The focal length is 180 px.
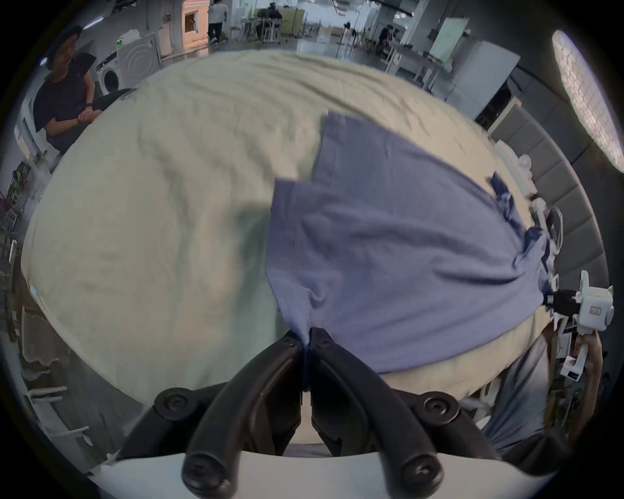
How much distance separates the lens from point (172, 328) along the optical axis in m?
0.119

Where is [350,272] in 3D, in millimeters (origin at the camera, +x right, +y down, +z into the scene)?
(38, 22, 176)

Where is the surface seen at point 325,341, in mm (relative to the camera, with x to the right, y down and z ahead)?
(7, 45, 84)

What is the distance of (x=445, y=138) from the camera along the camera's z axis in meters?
0.336

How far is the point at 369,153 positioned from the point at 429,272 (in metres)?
0.178

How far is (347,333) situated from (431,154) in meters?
0.343

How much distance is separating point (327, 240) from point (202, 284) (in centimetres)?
11.9

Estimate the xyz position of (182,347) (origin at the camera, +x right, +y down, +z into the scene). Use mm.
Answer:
(-112, 83, 119)

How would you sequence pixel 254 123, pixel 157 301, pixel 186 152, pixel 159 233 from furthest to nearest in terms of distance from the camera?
pixel 254 123, pixel 186 152, pixel 159 233, pixel 157 301

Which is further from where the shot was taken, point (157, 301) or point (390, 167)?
point (390, 167)

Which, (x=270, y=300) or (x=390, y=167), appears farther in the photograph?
(x=390, y=167)

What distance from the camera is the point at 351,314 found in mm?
161

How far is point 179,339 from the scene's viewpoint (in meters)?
0.120

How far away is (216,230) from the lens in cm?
15.3

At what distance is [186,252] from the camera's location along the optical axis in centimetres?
14.0

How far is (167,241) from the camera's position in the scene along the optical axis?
0.140 meters

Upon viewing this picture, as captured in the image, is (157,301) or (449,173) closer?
(157,301)

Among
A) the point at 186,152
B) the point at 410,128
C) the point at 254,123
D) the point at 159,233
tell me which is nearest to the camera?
the point at 159,233

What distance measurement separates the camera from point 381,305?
168 millimetres

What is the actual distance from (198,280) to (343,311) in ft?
0.428

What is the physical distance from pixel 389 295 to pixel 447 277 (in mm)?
102

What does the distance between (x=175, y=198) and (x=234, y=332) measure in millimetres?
149

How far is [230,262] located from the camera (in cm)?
14.6
